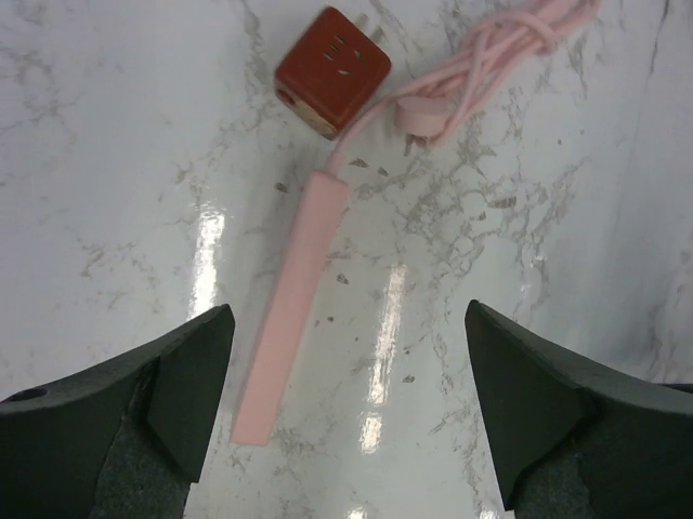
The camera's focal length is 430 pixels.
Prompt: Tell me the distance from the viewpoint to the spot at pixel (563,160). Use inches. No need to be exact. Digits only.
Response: 14

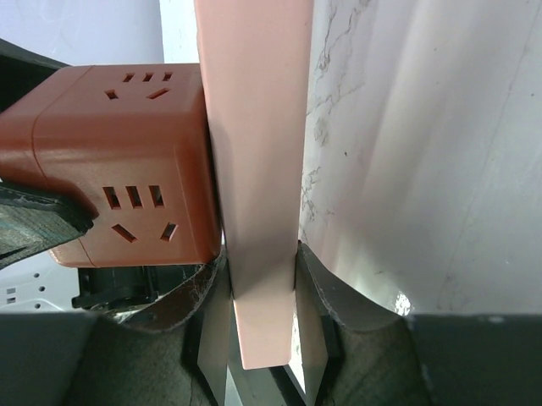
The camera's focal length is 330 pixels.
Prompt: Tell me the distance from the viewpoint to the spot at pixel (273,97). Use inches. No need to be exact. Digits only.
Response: 3

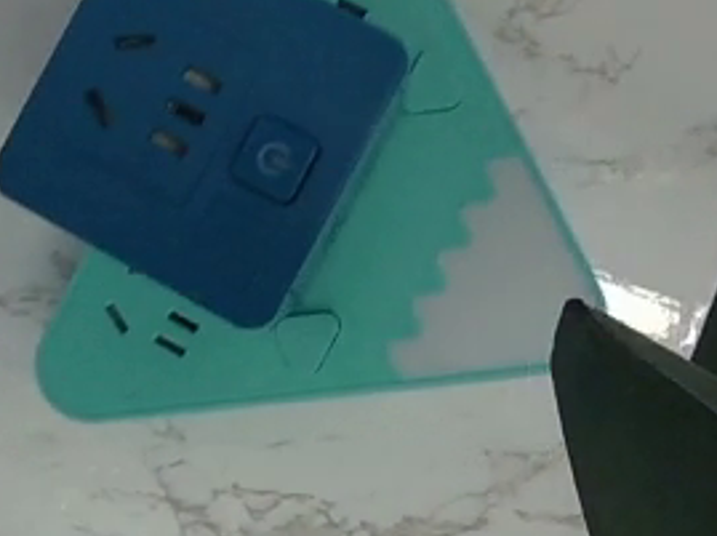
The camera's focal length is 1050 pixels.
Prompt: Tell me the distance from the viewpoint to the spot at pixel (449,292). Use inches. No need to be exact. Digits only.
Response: 10

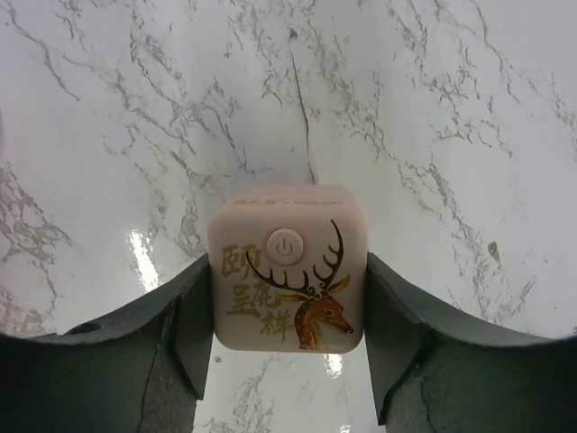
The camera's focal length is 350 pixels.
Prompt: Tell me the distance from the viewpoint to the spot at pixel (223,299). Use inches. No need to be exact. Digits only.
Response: 5

